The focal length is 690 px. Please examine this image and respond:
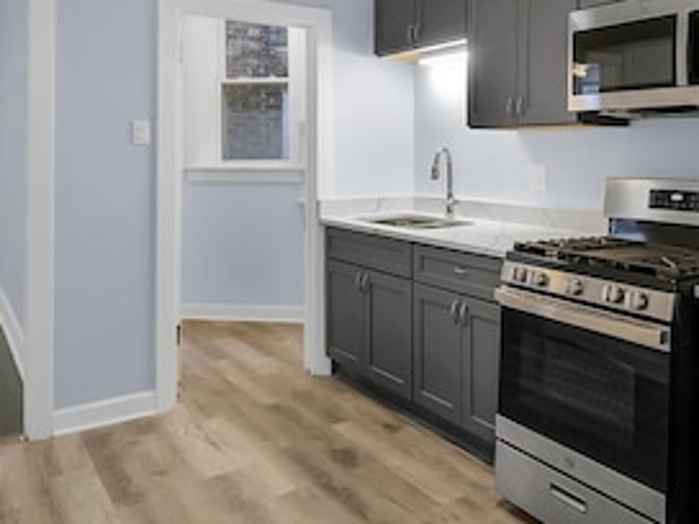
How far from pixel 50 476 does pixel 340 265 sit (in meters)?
1.56

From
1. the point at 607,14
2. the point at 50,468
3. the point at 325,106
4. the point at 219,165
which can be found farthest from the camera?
the point at 219,165

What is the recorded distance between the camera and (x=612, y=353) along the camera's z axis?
82.2 inches

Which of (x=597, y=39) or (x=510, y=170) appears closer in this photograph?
(x=597, y=39)

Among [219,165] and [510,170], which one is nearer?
[510,170]

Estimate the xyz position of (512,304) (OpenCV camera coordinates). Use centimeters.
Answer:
(60, 15, 248)

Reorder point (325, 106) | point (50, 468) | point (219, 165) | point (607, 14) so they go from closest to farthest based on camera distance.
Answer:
point (607, 14) → point (50, 468) → point (325, 106) → point (219, 165)

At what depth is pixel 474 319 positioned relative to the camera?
2.90 metres

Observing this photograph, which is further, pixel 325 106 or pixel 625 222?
pixel 325 106

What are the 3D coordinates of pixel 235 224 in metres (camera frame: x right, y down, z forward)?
(-0.80, -0.31, 5.50)

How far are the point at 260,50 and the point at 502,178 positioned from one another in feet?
8.60

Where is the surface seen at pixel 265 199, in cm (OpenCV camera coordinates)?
(-57, -50, 541)

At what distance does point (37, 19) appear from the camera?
11.0ft

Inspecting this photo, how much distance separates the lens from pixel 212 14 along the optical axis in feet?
12.2

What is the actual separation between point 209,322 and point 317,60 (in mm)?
2356

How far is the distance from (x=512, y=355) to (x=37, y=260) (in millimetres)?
2230

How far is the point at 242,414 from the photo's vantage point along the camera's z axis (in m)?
3.72

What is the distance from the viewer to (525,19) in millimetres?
2893

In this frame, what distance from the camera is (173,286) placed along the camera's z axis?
3.75m

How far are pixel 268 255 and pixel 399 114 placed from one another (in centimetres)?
170

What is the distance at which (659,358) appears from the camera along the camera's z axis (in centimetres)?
193

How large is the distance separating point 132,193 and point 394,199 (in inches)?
57.1

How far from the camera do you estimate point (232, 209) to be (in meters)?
5.49
